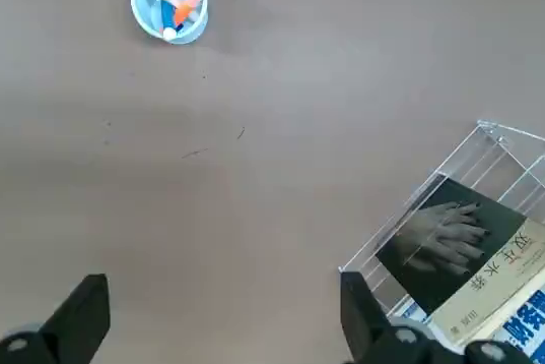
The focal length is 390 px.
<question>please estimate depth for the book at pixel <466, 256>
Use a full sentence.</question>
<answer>The book at pixel <466, 256> has a depth from the camera of 48.2 cm.</answer>
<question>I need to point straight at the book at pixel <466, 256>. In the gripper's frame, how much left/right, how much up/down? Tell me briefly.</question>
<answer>Move the gripper 27.4 cm right and 13.0 cm down.</answer>
